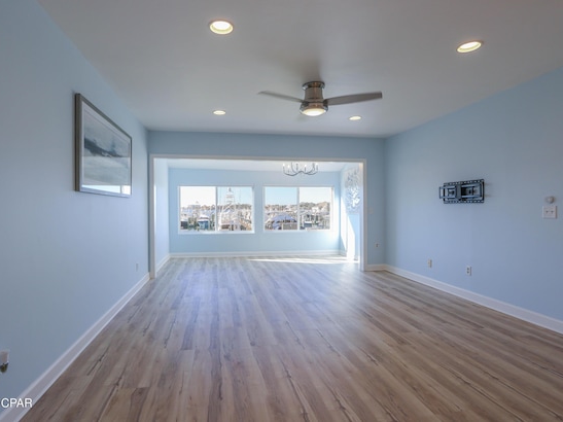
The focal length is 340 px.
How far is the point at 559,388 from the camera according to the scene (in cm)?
216

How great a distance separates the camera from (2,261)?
1808 mm

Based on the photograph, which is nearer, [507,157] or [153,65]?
[153,65]

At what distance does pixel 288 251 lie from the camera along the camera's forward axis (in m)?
9.08

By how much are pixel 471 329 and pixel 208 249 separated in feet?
22.0

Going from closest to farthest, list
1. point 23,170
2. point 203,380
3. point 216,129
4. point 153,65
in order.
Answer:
1. point 23,170
2. point 203,380
3. point 153,65
4. point 216,129

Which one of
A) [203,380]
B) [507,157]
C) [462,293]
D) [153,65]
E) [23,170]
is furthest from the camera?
[462,293]

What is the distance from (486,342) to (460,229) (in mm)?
1896

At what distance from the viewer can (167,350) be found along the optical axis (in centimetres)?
287

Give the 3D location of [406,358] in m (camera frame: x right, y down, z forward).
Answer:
(0.99, 1.17, 2.65)

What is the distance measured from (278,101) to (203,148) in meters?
2.16

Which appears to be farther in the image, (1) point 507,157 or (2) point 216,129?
(2) point 216,129

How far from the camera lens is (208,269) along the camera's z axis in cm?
693

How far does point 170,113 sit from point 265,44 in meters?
2.42

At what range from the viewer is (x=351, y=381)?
7.59 ft

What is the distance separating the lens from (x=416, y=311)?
3.87m

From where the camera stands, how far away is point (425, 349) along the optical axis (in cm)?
281

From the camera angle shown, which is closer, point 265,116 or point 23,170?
point 23,170

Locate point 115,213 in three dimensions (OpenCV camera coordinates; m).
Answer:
(-1.86, 0.03, 3.84)

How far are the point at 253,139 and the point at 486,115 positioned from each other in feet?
11.6

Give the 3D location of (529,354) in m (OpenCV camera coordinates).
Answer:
(2.02, 1.17, 2.67)

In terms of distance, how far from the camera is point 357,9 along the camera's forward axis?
7.38 ft

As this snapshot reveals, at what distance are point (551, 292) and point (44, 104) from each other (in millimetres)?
4581
